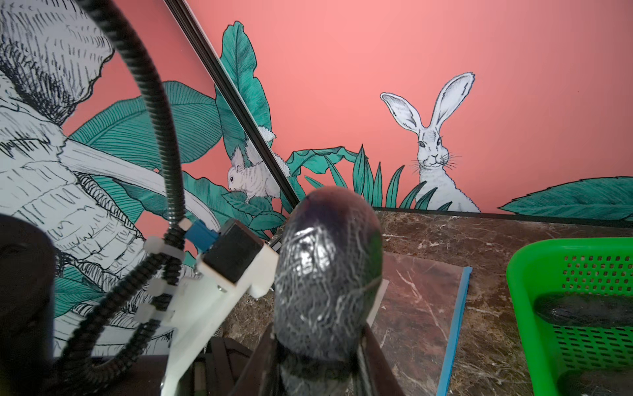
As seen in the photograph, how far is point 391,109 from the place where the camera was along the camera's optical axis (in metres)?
0.49

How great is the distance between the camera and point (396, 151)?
1.777 ft

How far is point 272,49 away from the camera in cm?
55.4

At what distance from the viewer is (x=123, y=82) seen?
526mm

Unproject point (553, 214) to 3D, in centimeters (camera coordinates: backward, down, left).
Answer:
(-43.7, 1.9, -47.4)

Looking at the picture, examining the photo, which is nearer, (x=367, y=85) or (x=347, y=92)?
(x=367, y=85)

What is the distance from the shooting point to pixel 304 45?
0.50 m

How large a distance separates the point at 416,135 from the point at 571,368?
408 mm

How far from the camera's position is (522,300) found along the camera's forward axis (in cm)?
27.1

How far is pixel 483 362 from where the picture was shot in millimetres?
320

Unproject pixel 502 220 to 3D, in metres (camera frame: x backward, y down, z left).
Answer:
(-0.458, 0.032, -0.391)

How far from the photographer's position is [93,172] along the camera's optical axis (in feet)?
1.62

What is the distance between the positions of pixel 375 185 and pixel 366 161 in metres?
0.08

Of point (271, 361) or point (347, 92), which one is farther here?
point (347, 92)

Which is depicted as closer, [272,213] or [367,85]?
[367,85]

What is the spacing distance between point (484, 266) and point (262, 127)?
27.36 inches

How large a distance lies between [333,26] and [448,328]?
564mm
